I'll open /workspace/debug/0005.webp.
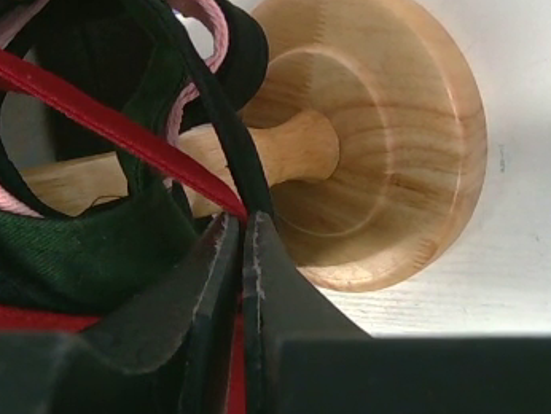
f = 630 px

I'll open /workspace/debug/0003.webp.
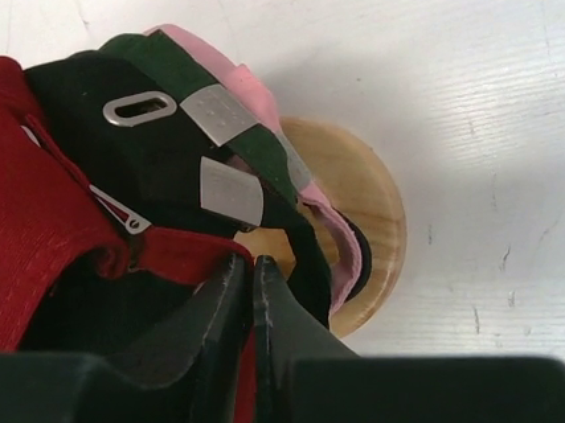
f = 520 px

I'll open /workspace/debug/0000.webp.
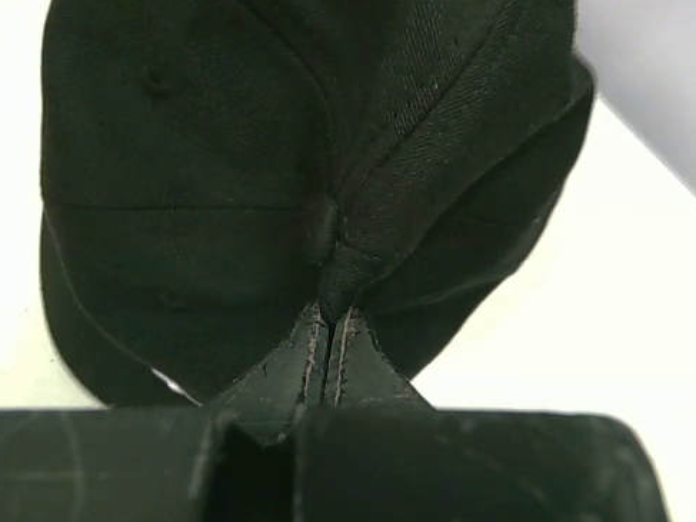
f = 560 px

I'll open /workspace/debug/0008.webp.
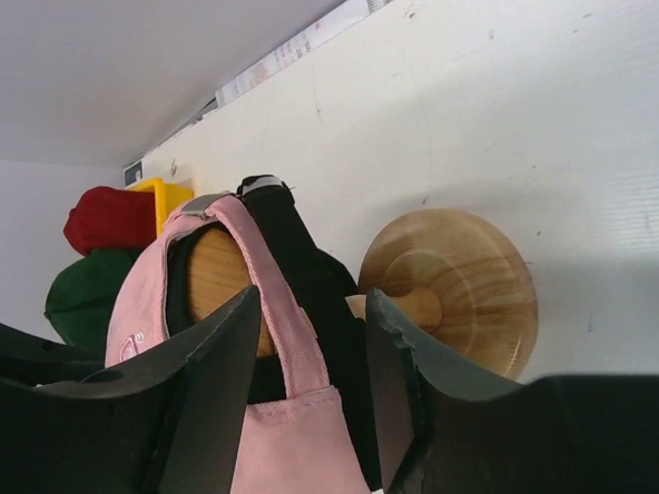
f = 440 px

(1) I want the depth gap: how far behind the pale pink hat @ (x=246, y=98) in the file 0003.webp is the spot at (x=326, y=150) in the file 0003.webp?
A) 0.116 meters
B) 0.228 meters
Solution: A)
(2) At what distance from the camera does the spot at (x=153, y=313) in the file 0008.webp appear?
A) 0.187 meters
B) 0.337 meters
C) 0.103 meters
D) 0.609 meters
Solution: A)
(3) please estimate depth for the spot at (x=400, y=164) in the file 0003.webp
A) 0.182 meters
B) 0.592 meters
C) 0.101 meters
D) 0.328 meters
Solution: D)
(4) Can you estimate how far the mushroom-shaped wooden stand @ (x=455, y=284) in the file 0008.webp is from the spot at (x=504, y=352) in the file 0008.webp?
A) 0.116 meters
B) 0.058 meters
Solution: B)
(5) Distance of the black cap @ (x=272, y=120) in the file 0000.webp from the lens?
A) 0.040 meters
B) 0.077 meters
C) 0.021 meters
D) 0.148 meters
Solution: D)
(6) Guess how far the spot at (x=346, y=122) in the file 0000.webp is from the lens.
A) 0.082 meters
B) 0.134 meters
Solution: B)
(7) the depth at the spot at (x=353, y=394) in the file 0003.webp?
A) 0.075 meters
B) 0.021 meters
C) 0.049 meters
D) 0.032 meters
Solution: D)
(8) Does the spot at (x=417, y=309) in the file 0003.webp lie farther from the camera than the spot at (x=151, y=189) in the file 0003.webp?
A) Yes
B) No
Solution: A)
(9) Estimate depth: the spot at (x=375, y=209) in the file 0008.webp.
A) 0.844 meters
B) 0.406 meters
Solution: B)
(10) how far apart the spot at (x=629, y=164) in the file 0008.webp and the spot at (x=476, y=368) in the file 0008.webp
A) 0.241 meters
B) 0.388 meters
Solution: A)
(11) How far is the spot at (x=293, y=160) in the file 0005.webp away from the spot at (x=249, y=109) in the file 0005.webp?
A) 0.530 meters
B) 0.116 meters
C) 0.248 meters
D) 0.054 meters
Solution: D)
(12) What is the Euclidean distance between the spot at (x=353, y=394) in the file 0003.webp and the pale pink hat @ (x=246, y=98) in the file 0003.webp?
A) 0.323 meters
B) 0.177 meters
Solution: B)
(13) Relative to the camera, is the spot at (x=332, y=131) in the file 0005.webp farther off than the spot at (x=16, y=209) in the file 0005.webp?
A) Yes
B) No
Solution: A)
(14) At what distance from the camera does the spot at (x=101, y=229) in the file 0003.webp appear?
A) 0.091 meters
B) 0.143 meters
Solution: B)
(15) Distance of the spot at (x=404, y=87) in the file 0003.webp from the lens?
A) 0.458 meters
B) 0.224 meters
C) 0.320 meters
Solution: C)
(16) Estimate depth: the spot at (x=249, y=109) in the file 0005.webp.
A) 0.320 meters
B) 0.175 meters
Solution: A)
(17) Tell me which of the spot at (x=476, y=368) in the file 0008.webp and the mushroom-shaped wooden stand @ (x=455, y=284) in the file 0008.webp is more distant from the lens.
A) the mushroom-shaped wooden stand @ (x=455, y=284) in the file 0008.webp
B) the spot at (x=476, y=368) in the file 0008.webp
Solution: A)
